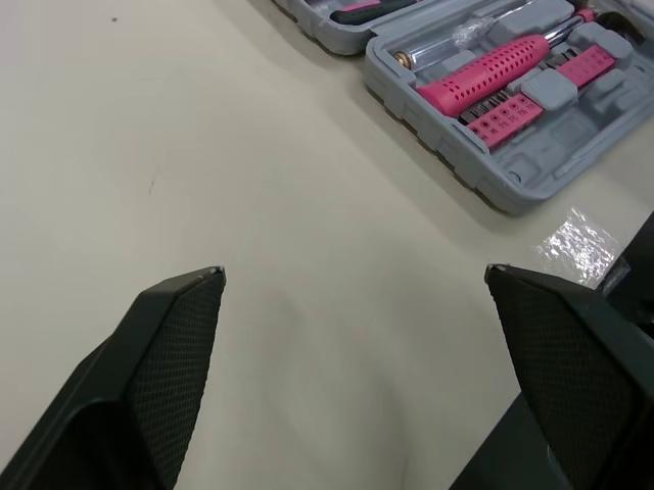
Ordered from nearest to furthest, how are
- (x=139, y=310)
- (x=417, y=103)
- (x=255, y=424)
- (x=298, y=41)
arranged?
(x=139, y=310) → (x=255, y=424) → (x=417, y=103) → (x=298, y=41)

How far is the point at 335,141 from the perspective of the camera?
19.2 cm

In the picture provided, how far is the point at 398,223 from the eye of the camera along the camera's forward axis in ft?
0.57

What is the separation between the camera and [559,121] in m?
0.20

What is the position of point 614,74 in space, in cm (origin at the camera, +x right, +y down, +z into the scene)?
(16.1, -9.5, 22.1)

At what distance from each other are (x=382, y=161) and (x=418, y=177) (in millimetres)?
18

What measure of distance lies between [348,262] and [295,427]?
6.4 cm

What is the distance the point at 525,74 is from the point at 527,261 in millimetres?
109

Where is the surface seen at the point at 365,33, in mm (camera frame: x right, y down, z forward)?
(21, -113, 212)

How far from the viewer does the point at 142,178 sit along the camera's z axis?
17.4 centimetres

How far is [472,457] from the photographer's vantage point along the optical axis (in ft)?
0.43

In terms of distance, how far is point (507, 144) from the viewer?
19.2cm

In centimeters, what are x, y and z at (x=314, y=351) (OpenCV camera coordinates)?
(-0.4, 3.8, 14.7)

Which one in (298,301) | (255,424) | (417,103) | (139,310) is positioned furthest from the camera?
(417,103)

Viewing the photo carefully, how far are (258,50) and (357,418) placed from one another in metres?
0.19

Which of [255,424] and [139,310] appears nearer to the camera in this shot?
[139,310]

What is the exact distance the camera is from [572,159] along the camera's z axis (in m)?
0.18

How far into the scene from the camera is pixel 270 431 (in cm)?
13.2

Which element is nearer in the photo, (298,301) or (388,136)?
(298,301)

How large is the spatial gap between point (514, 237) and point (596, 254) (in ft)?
0.13

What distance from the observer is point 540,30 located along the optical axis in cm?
23.5

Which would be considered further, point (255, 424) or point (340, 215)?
point (340, 215)

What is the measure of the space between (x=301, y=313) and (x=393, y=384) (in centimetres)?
4.2
